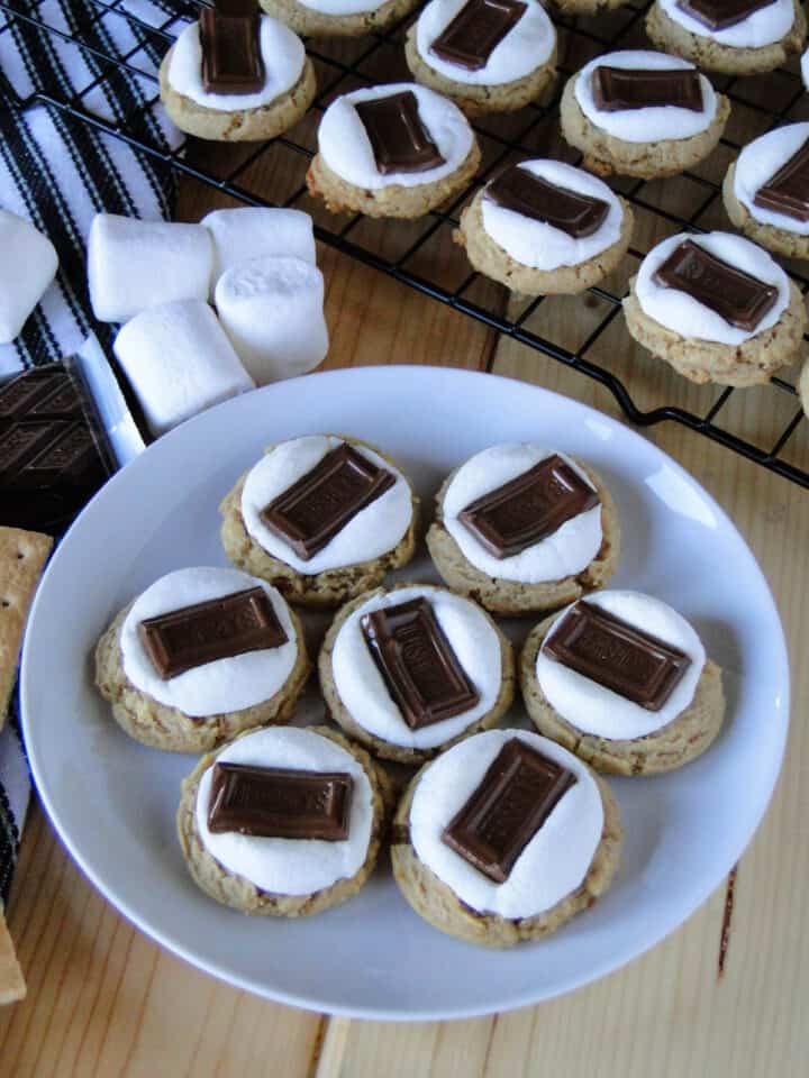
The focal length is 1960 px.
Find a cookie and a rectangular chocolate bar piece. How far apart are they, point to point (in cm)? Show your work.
Cookie: pixel (515, 842), depth ~ 44.2 cm
Rectangular chocolate bar piece: pixel (211, 631), depth ~ 46.9 cm
Offset across the image ~ 8.5 cm
Depth offset = 46.9 - 44.2 = 2.7 cm
Straight-line distance = sqrt(offset across the image**2 + depth offset**2) = sqrt(8.5**2 + 2.7**2) = 8.9 cm
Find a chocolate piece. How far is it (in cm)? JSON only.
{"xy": [617, 656], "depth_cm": 46.9}
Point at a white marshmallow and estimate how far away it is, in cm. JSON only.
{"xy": [179, 362], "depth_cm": 51.9}
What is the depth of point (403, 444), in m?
0.53
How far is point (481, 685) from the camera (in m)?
0.47
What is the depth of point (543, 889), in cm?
44.0
